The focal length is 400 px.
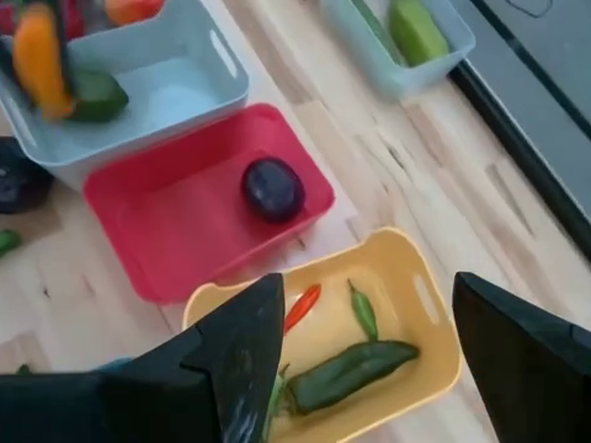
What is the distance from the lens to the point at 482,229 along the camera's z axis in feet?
1.47

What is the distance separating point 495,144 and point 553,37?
1.85 meters

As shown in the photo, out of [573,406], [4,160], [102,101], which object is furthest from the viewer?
[102,101]

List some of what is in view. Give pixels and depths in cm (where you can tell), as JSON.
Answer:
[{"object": "silver-grey basket", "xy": [168, 85], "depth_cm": 45.9}, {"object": "chili", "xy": [40, 60]}, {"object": "red basket", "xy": [180, 234], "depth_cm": 40.2}, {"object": "purple plum", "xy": [271, 188], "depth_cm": 37.1}, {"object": "yellow basket", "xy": [317, 341], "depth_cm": 37.7}]

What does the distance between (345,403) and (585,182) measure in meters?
1.70

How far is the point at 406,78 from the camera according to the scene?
17.75 inches

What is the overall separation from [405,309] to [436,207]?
5.48 inches

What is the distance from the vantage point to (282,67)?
0.49 metres

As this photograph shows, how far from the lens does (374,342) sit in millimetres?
363

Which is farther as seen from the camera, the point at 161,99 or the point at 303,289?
the point at 161,99

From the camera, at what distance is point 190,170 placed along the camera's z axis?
0.42 meters

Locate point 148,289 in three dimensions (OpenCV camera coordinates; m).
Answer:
(-0.126, 0.059, 0.359)

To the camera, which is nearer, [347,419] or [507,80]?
[347,419]

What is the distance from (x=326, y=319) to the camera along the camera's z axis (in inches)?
15.17

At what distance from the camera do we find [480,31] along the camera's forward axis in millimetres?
1763

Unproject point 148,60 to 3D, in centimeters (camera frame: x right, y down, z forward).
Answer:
(-16.1, -17.7, 45.8)

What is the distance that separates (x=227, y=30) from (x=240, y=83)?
14.1 centimetres

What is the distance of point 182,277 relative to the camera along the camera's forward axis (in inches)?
15.24
